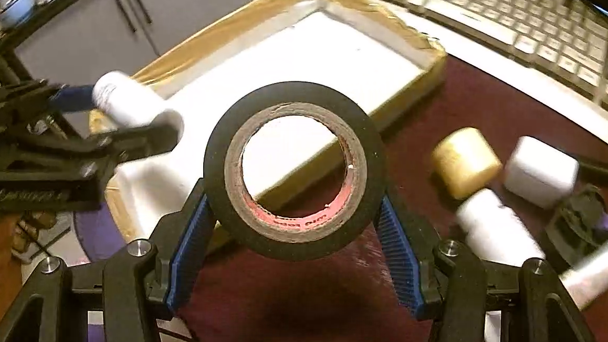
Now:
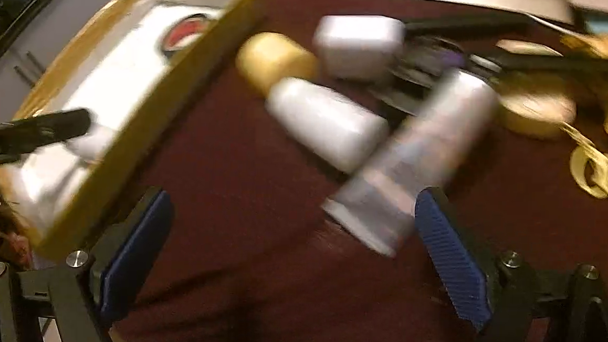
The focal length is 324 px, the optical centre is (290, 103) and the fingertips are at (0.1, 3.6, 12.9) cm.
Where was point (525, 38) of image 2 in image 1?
out of view
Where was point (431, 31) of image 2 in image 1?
[588, 173]
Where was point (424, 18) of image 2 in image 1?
[587, 157]
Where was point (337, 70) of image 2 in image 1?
[513, 184]
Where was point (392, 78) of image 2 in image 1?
[558, 217]
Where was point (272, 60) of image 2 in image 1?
[477, 170]
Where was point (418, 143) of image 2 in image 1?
[567, 289]
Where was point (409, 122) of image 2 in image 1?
[566, 270]
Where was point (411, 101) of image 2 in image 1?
[565, 245]
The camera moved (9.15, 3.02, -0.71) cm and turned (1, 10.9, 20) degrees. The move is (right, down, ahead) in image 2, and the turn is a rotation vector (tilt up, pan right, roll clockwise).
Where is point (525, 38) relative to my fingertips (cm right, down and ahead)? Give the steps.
In image 1: out of view, so can't triangulate
Estimated depth ≈ 18.3 cm
Right of the camera ≈ 16.8 cm
Down from the camera ≈ -4.7 cm
From the fingertips = (right, down, depth) - fingertips = (16.8, -4.7, 18.3) - (0.1, 3.6, 12.9) = (16.7, -8.3, 5.4) cm
Would closing now pinch that exact spot? no
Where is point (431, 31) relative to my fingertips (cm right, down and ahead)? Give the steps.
In image 1: (588, 173)
Lens distortion: too large to triangulate
Estimated depth ≈ 20.0 cm
Right of the camera ≈ 9.6 cm
Down from the camera ≈ -4.9 cm
From the fingertips = (right, down, depth) - fingertips = (9.6, -4.9, 20.0) - (0.1, 3.6, 12.9) = (9.5, -8.5, 7.1) cm
Would closing now pinch that exact spot? no
